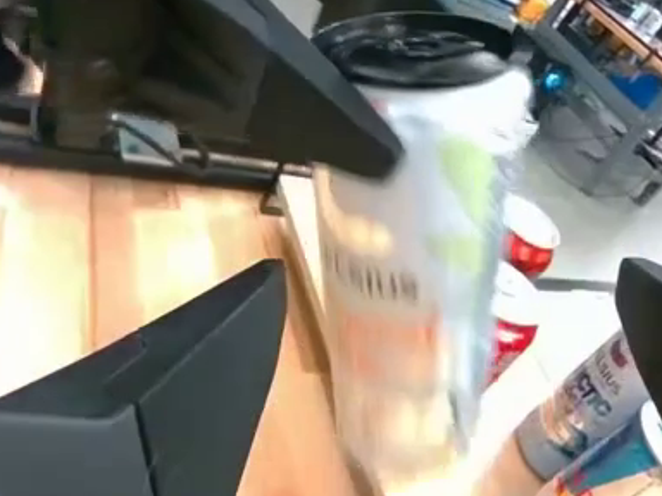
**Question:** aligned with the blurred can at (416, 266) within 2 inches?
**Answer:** yes

